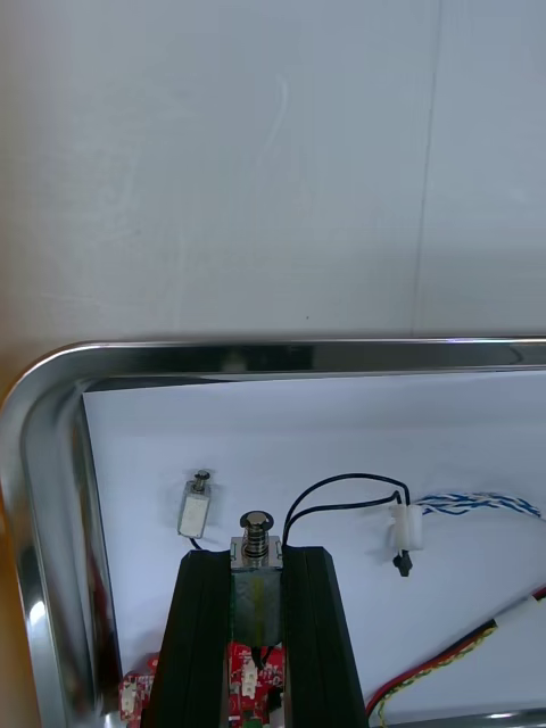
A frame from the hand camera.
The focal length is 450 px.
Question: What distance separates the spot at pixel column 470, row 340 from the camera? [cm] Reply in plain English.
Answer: The range from the camera to the spot at pixel column 470, row 340 is 15.7 cm.

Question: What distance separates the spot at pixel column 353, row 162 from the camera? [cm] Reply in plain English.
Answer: The range from the camera to the spot at pixel column 353, row 162 is 16.6 cm.

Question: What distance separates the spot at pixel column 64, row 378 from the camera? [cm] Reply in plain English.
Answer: The range from the camera to the spot at pixel column 64, row 378 is 14.7 cm.

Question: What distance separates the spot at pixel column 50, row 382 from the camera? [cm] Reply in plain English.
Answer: The range from the camera to the spot at pixel column 50, row 382 is 14.7 cm.

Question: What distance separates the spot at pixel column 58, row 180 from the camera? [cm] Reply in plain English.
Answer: The range from the camera to the spot at pixel column 58, row 180 is 15.8 cm.

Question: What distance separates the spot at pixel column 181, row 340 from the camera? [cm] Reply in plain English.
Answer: The range from the camera to the spot at pixel column 181, row 340 is 17.8 cm.

